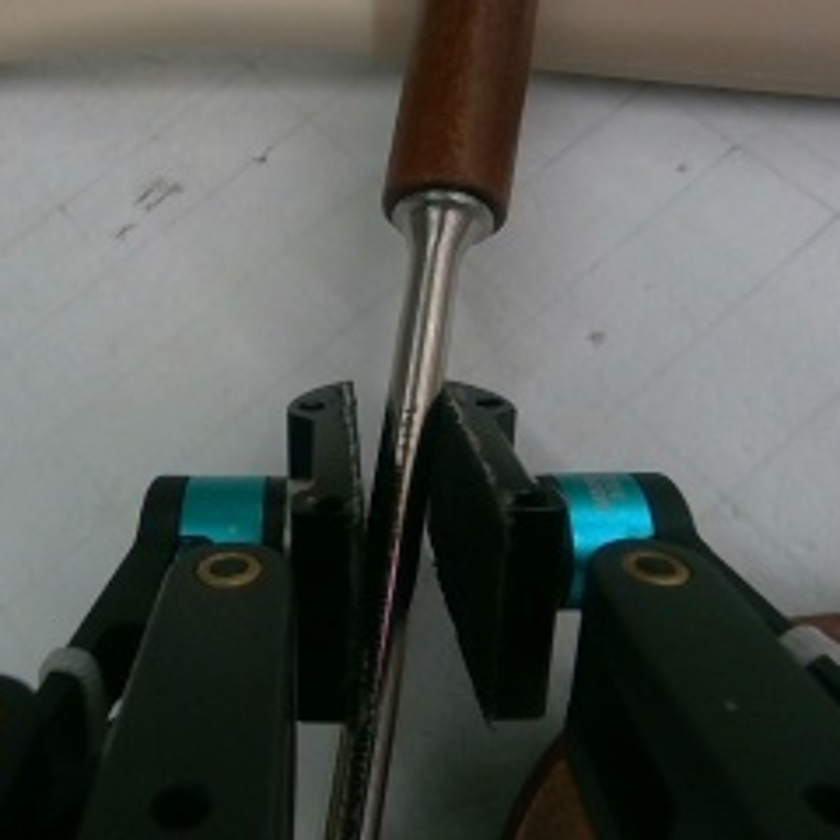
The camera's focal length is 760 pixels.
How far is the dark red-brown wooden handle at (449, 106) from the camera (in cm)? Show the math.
Actual span ≈ 1.5 cm
Opposite edges: (403, 99), (520, 118)
Span in pixels = sqrt((520 - 403)^2 + (118 - 99)^2) = 119 px
Distance = focal length * actual span / span in pixels = 760 * 1.5 / 119 = 9.6 cm
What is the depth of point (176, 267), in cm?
13.8
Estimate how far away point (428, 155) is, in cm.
9.3
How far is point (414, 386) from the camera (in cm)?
9.3
